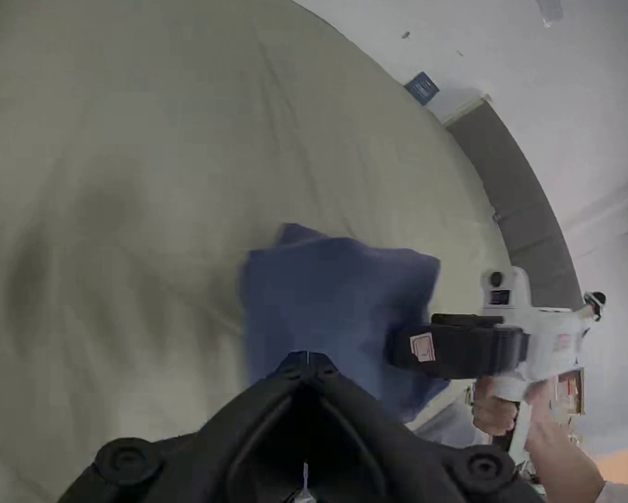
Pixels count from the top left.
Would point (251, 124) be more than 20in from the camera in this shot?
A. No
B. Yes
A.
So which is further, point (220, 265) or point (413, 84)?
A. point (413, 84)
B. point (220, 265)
A.
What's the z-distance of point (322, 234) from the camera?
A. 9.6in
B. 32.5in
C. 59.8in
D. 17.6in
A.
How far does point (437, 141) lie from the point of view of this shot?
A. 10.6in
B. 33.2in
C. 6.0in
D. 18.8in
B.
